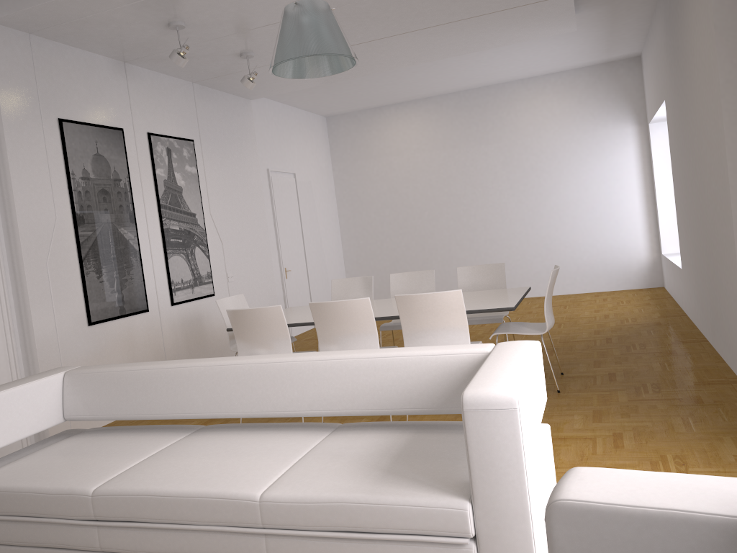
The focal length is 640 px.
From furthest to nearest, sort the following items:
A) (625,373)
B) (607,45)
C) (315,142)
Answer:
(315,142), (607,45), (625,373)

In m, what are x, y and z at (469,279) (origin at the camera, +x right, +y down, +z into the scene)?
(0.99, 0.16, 6.28)

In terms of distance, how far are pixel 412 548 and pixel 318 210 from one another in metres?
8.83

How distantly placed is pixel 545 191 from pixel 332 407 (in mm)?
8180

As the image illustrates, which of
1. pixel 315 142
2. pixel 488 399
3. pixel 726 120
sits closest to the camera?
pixel 488 399

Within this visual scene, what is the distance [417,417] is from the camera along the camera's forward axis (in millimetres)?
4654

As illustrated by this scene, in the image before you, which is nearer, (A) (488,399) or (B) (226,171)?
(A) (488,399)

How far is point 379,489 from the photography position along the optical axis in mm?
2142

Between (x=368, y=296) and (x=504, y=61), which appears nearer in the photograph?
(x=368, y=296)

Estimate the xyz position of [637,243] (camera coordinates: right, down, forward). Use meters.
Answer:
(4.14, -0.30, 9.82)

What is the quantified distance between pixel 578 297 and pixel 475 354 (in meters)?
7.63

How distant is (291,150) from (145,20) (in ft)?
15.5

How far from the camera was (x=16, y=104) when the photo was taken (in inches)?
197

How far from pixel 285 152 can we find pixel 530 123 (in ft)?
12.9

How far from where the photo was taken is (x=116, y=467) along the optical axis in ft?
8.88

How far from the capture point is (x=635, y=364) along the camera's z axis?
5.37 metres

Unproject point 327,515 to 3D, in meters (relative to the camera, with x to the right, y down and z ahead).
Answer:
(-0.14, 0.85, 2.15)

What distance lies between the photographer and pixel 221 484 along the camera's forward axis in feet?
7.72

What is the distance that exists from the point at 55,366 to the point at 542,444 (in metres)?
4.15

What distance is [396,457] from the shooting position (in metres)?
2.41

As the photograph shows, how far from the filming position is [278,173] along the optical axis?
9.43 metres

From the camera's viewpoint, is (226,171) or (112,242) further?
(226,171)

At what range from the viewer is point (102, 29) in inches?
209
